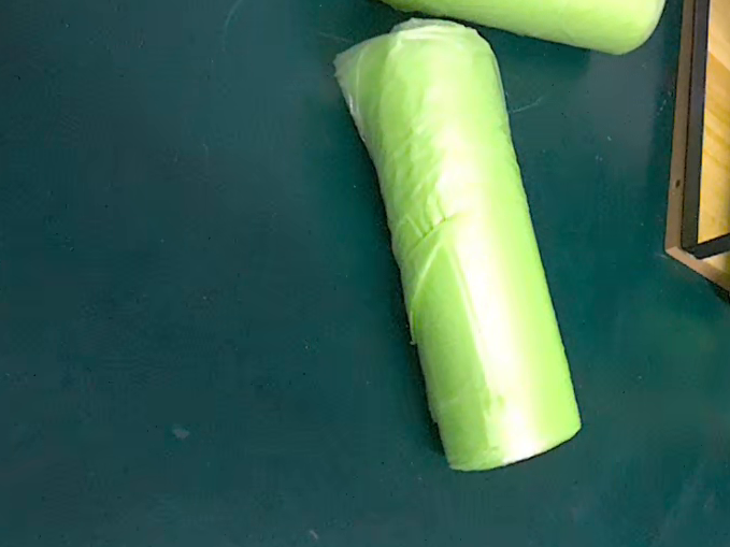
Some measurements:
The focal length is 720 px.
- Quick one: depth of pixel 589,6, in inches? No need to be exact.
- 12 in, roughly.
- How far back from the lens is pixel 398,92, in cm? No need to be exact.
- Depth: 26 cm.
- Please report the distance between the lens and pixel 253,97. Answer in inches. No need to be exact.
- Maybe 11 in.
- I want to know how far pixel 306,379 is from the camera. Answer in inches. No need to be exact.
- 10 in.
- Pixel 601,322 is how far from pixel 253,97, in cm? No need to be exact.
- Roughly 16 cm.
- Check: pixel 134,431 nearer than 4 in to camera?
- no
